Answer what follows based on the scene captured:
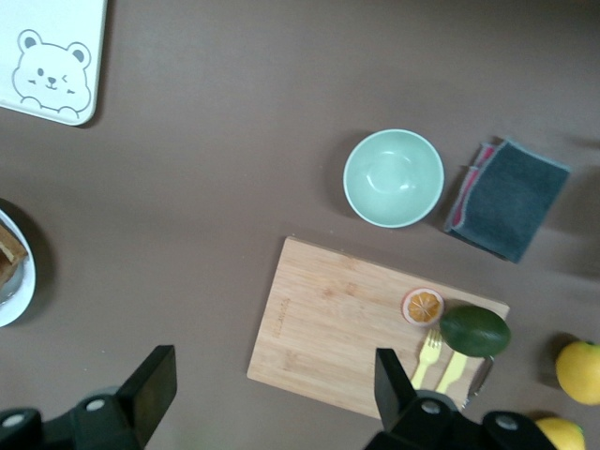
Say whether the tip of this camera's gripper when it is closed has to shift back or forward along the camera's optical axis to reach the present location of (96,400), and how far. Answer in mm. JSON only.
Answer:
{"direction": "back", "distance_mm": 53}

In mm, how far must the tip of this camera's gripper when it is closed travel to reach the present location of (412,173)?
364

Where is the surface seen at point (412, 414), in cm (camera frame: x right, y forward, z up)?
(3.1, 10.3, -5.4)

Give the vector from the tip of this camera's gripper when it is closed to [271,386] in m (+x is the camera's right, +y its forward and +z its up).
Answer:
(-0.039, 0.417, -0.198)

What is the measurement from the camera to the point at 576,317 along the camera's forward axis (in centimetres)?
51.0

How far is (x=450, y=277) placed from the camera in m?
0.52

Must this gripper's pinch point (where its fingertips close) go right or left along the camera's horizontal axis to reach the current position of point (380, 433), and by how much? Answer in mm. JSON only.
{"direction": "right", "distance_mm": 30}

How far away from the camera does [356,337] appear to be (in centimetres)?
53.3

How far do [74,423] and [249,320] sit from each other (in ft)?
1.54

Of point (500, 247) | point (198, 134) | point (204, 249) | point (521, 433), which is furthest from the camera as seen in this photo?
point (204, 249)

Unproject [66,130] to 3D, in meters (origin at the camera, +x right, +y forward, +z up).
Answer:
(-0.344, 0.523, 0.140)

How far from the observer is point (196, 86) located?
0.49 meters

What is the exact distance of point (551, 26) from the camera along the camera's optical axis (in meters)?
0.44

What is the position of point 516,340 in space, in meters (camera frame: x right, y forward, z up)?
(0.313, 0.526, -0.167)

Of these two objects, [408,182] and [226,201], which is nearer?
[408,182]

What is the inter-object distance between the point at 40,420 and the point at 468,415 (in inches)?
24.08

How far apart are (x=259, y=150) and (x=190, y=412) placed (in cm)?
45.1

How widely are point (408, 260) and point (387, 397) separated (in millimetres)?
407

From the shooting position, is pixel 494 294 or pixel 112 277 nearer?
pixel 494 294

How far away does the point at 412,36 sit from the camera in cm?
45.2

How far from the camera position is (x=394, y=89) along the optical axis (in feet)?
1.54

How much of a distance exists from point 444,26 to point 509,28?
0.254 ft

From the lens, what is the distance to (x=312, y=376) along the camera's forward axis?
0.56 meters

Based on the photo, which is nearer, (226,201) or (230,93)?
(230,93)

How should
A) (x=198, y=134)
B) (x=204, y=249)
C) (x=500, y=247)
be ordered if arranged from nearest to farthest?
1. (x=500, y=247)
2. (x=198, y=134)
3. (x=204, y=249)

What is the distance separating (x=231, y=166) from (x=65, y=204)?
0.883ft

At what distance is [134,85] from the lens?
49.9 cm
